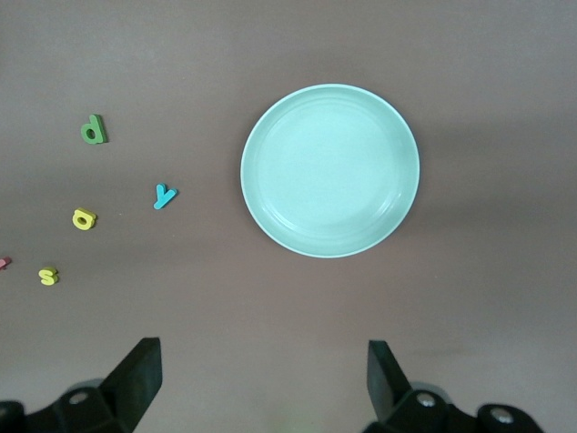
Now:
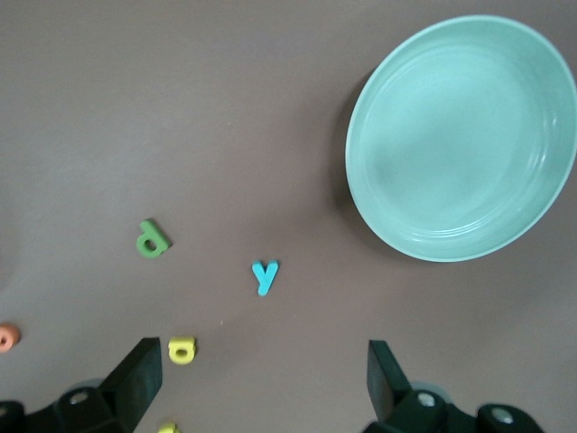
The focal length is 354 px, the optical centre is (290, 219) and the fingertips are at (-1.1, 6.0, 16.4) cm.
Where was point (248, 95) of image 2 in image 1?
[204, 65]
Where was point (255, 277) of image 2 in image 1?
[156, 194]
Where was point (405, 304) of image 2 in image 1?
[257, 266]
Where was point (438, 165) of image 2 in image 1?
[314, 181]
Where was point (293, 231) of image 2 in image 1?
[196, 175]
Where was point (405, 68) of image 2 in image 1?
[316, 103]
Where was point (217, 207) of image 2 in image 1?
[150, 132]
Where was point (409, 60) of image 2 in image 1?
[319, 99]
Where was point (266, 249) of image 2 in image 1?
[172, 178]
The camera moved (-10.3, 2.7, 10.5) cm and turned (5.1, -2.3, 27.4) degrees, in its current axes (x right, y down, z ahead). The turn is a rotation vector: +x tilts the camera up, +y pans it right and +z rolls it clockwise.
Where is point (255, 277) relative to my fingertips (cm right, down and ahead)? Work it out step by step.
In image 1: (156, 194)
Lens distortion: small
With the camera's turn undone = (156, 194) rotated by (-5.1, 2.3, -27.4) degrees = (182, 285)
Shift in x = 182 - 255 = -73 px
Pixels from centre = 182 - 290 = -108 px
Depth = (focal length * move right - pixels from centre * move ahead) / shift = (354 * (-10.3) - (-108) * 10.5) / (-73) = (-3646.2 - (-1134)) / (-73) = -2512.2 / (-73) = 34.4 cm
Right of the camera = (x - centre x) * depth / focal length = (255 - 290) * 34.4 / 354 = -3.4 cm
Down from the camera = (y - centre y) * depth / focal length = (277 - 219) * 34.4 / 354 = 5.6 cm
Offset = (right, down, depth) - fingertips = (-3.4, 5.6, 34.4) - (-1.1, 6.0, 16.4) = (-2.3, -0.4, 18.0) cm
Between the fingers? no
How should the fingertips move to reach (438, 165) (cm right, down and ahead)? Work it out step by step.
In image 1: (314, 181)
Lens distortion: small
With the camera's turn undone = (314, 181) rotated by (-5.1, 2.3, -27.4) degrees = (315, 201)
Shift in x = 315 - 438 = -123 px
Pixels from centre = 315 - 290 = 25 px
Depth = (focal length * move right - pixels from centre * move ahead) / shift = (354 * (-10.3) - 25 * 10.5) / (-123) = (-3646.2 - 262.5) / (-123) = -3908.7 / (-123) = 31.8 cm
Right of the camera: about 13.4 cm
Down from the camera: about -5.0 cm
Offset = (right, down, depth) - fingertips = (13.4, -5.0, 31.8) - (-1.1, 6.0, 16.4) = (14.5, -11.0, 15.4) cm
Between the fingers? no
